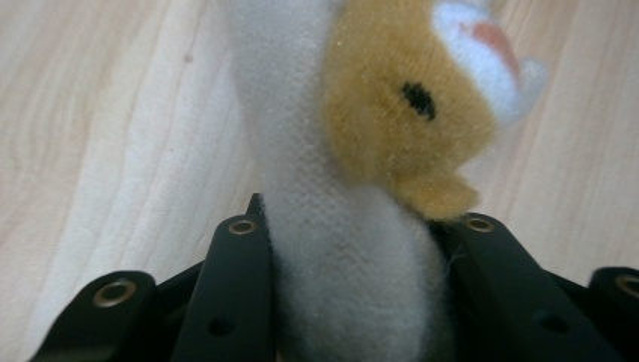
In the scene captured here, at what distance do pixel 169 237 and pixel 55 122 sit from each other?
0.221ft

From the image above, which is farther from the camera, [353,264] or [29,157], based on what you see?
[29,157]

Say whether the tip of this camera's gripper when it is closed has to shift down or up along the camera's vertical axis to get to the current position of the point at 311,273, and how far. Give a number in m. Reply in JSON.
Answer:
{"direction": "down", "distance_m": 0.018}

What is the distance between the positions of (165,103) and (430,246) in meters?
0.119

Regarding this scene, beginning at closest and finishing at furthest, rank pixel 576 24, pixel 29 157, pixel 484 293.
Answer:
pixel 484 293
pixel 29 157
pixel 576 24

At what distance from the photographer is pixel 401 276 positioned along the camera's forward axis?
0.067 metres

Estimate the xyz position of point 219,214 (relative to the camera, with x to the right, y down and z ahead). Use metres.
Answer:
(-0.040, 0.013, 0.129)

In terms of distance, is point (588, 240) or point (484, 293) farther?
point (588, 240)

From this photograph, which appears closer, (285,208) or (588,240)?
(285,208)

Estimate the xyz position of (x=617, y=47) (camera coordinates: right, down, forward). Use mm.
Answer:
(140, -63, 154)

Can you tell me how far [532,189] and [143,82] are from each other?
17.1 centimetres

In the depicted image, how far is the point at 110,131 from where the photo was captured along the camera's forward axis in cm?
13.2

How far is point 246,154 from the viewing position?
0.134 metres

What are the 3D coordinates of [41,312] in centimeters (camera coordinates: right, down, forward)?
(-10.2, 4.8, 11.9)

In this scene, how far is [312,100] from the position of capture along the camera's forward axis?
0.226ft

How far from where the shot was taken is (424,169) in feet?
0.239

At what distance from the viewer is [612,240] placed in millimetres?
136

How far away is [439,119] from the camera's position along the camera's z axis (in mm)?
68

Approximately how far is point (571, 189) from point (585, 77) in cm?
5.4

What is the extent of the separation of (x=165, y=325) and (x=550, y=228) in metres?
0.146

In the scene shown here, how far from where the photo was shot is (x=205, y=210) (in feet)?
0.422

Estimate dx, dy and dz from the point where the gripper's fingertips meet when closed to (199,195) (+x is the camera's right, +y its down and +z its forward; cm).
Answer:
(-5.7, 0.4, 1.8)

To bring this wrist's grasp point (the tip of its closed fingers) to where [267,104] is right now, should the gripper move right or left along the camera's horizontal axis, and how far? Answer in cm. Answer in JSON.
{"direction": "left", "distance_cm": 2.1}

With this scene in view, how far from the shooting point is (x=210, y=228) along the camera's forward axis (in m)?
0.127

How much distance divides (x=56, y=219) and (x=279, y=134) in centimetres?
11.0

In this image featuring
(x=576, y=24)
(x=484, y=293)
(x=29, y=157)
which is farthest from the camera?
(x=576, y=24)

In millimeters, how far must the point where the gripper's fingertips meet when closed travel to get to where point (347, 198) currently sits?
44
